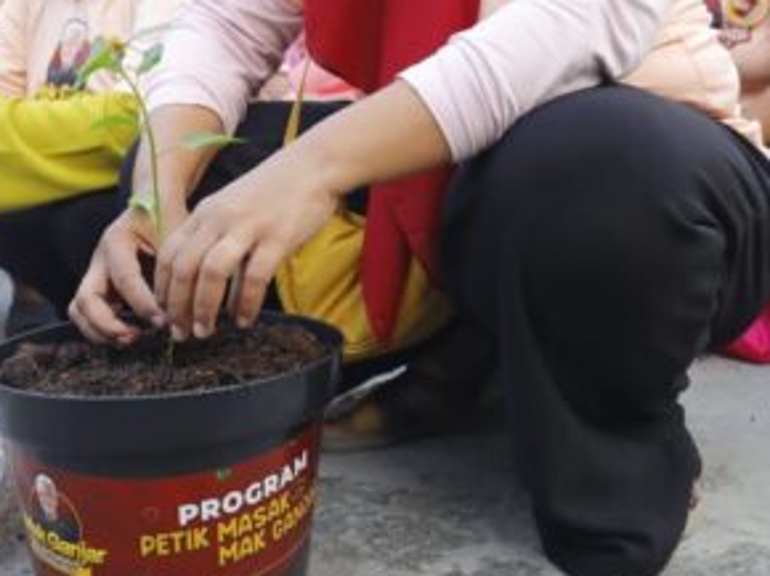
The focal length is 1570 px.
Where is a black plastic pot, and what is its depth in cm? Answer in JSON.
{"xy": [168, 503], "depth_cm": 122.0}
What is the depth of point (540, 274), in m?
1.357
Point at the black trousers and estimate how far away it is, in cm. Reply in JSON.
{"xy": [598, 303], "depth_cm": 134.1}
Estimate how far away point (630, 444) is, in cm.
140.2
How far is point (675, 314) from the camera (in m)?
1.348
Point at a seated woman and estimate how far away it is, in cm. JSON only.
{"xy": [468, 41], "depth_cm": 133.2}
